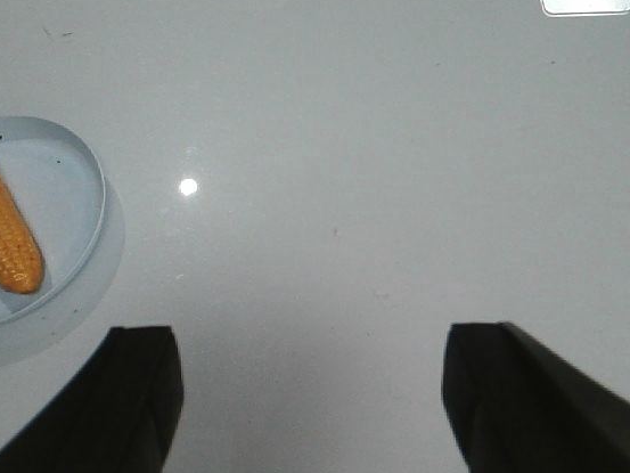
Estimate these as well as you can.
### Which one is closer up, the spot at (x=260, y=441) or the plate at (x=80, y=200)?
It's the spot at (x=260, y=441).

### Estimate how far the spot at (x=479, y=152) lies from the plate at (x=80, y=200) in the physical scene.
Best guess: 32.3 cm.

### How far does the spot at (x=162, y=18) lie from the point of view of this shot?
Approximately 52.9 cm.

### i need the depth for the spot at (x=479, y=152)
Depth: 45.6 cm.

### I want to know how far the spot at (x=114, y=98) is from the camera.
It's roughly 49.0 cm from the lens.

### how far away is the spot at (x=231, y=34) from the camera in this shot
It's about 51.8 cm away.

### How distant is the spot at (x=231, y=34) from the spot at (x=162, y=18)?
Approximately 7.2 cm.

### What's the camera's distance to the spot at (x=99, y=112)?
Approximately 48.4 cm.

